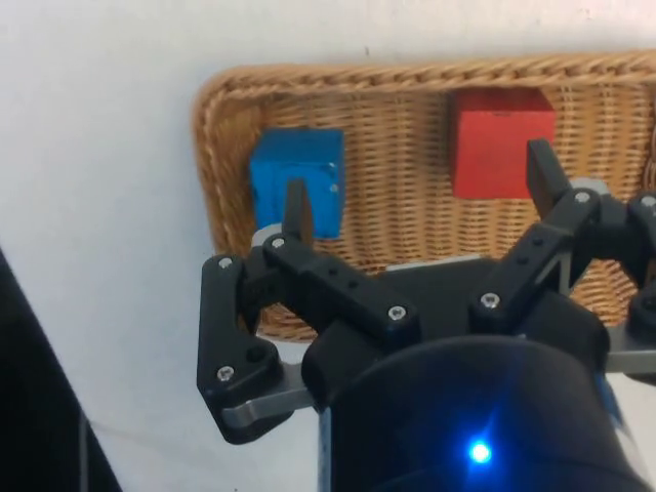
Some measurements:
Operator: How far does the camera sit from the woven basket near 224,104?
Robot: 334 mm.
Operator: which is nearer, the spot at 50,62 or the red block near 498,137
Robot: The red block near 498,137.
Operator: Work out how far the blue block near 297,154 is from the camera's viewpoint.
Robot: 354 mm.
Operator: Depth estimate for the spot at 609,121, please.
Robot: 380 mm.
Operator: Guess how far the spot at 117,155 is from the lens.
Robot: 424 mm.
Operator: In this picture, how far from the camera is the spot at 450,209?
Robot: 419 mm.
